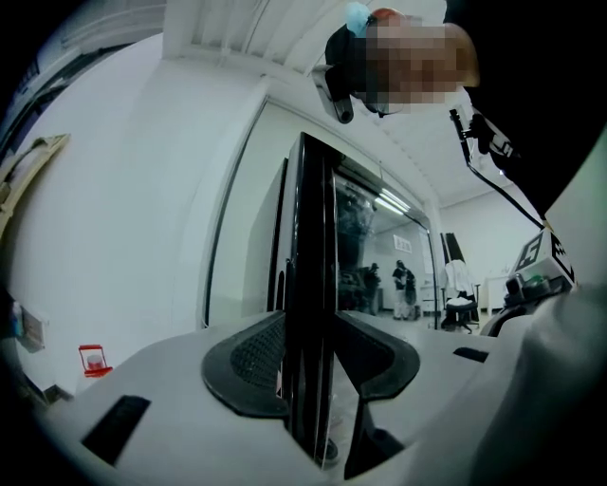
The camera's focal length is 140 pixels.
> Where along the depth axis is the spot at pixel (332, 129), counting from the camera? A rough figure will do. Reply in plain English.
I'd say 1448 mm.
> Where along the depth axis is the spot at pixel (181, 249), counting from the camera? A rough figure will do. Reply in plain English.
I'd say 476 mm.
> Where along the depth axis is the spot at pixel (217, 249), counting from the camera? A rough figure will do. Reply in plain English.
I'd say 674 mm.
